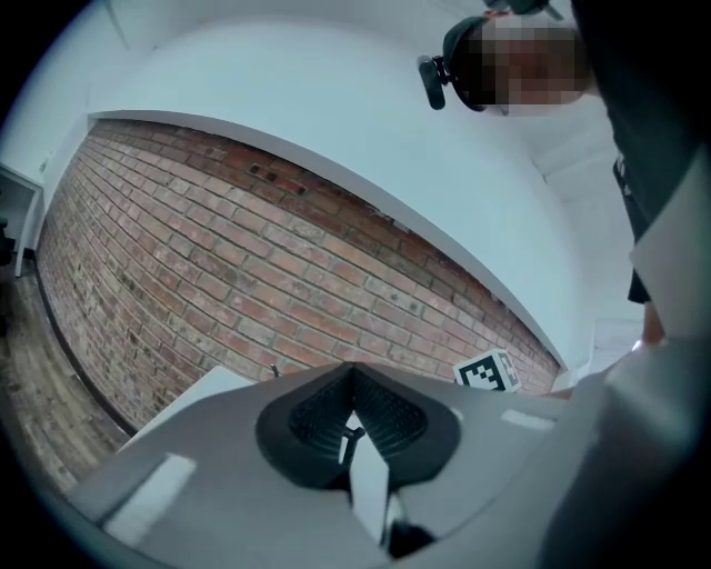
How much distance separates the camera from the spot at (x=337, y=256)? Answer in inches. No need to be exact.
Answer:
Close to 20 inches.
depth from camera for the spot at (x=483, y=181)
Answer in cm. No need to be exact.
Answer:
It's 54 centimeters away.
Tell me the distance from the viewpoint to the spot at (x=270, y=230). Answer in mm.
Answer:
I'd estimate 471 millimeters.
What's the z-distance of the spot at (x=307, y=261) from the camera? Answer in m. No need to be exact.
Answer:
The depth is 0.49 meters.
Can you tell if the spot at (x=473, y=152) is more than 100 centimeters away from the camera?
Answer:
Nope
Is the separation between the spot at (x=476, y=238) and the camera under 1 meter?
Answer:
Yep
